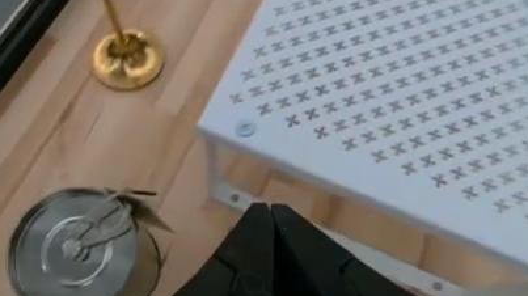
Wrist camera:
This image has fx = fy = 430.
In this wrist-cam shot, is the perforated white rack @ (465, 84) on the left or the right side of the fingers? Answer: right
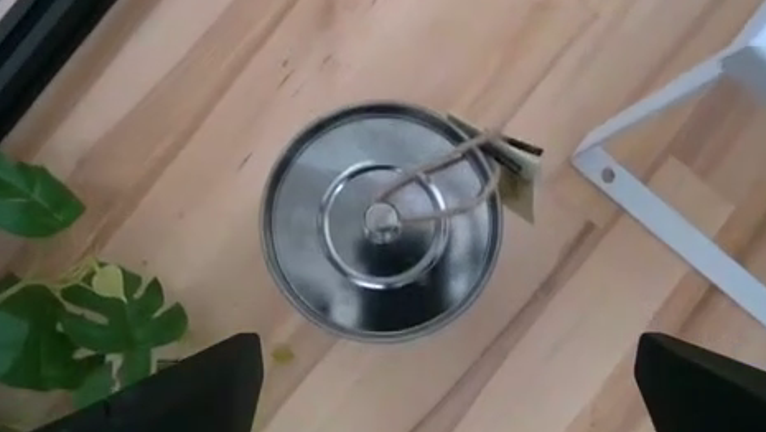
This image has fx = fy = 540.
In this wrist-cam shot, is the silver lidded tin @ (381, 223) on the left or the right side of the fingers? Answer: left
